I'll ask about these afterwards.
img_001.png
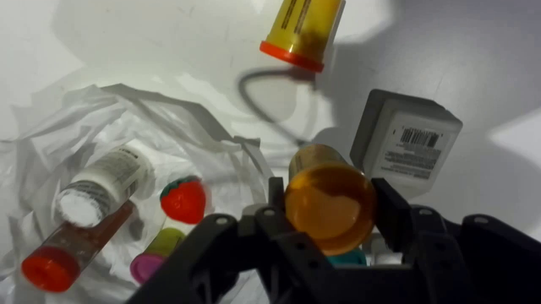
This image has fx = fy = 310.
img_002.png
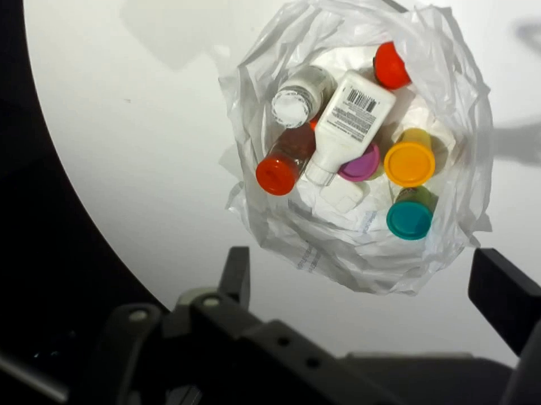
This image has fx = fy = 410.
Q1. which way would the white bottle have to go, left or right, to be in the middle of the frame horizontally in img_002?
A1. left

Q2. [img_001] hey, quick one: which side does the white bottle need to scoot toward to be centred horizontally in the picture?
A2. right

